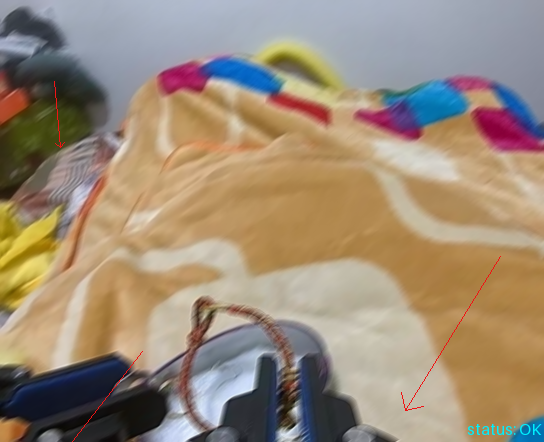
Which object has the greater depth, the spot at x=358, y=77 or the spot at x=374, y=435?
the spot at x=358, y=77
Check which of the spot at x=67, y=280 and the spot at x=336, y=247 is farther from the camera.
the spot at x=67, y=280
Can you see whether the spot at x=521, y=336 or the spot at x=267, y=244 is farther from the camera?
the spot at x=267, y=244
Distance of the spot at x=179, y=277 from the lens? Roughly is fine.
25 cm
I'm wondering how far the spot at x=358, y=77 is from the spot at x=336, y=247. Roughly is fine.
124 cm
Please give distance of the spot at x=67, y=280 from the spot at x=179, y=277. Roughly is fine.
14 cm
